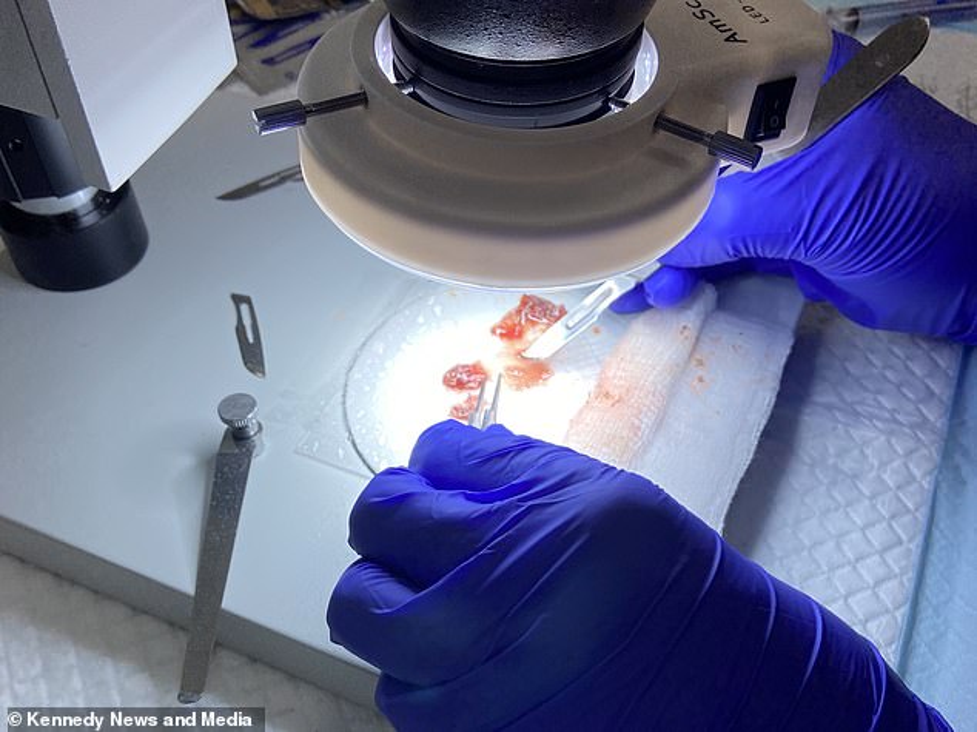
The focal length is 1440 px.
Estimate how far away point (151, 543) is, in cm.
40.1
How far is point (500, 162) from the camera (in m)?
0.284
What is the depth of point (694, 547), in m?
0.351
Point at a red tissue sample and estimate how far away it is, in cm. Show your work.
Location: (527, 318)
Endpoints: (492, 333), (563, 305)
Apparent size = √((563 − 492)² + (333 − 305)²) = 76 px
Real size ≈ 2.4 cm
Distance = focal length × real size ÷ apparent size = 1440 × 2.4 ÷ 76 = 45.5 cm
